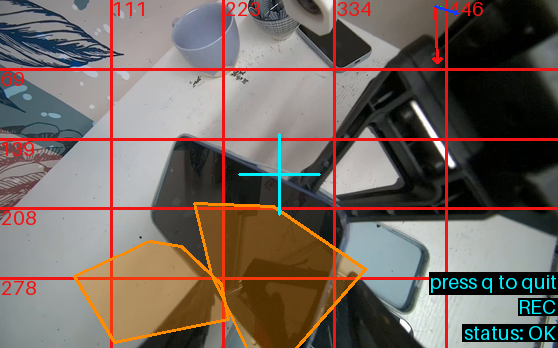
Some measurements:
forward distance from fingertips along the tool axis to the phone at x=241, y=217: 1.1 inches
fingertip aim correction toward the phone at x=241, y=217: 0.8 inches left; 0.5 inches up
